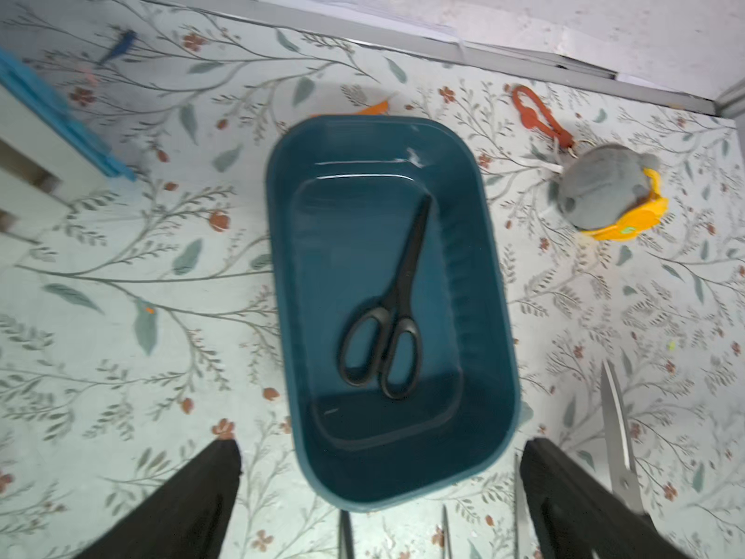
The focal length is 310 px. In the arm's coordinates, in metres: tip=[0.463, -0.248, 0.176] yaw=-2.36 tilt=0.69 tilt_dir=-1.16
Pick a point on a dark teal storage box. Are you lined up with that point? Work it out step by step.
Dark teal storage box: at (492, 290)
Going straight down, the gripper lands at: (330, 379)
Gap right in the image ≈ 0.123 m
Gap up in the image ≈ 0.066 m
Image right, in the arm's axes = (cos(yaw), sin(yaw)) = (cos(-2.36), sin(-2.36)) = (-0.710, -0.704)
Image up, in the arm's axes = (-sin(yaw), cos(yaw)) = (0.704, -0.710)
Move = gap right * image right + gap up * image up = 0.123 * (-0.710, -0.704) + 0.066 * (0.704, -0.710) = (-0.041, -0.133) m
Target = tip + move = (0.463, -0.248) + (-0.041, -0.133) = (0.422, -0.381) m
Length of the move = sqrt((-0.041)^2 + (-0.133)^2) = 0.139 m
Lined up (within 0.02 m)? 0.139 >= 0.02, so no
